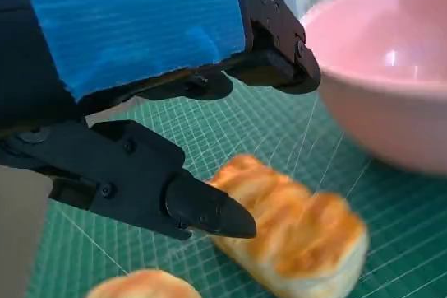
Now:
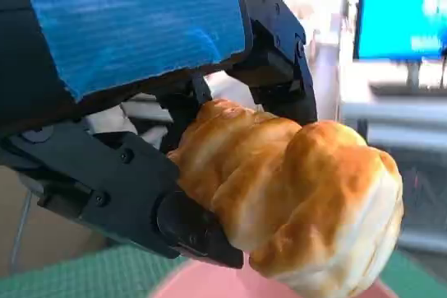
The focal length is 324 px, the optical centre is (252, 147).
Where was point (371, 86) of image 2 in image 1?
out of view
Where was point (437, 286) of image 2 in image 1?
out of view
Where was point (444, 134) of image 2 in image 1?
out of view
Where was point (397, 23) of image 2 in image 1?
out of view
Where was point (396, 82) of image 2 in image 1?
out of view
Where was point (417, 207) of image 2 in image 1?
out of view
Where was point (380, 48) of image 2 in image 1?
out of view
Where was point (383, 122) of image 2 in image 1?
out of view
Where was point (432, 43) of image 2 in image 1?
out of view
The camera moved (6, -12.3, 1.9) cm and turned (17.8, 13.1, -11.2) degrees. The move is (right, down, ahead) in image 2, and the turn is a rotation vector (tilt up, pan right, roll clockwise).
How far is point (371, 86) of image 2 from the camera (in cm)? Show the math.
Same point in image 1: out of view, so can't triangulate
Depth ≈ 112.1 cm
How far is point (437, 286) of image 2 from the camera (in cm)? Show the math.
Same point in image 1: out of view, so can't triangulate
Depth ≈ 37.8 cm
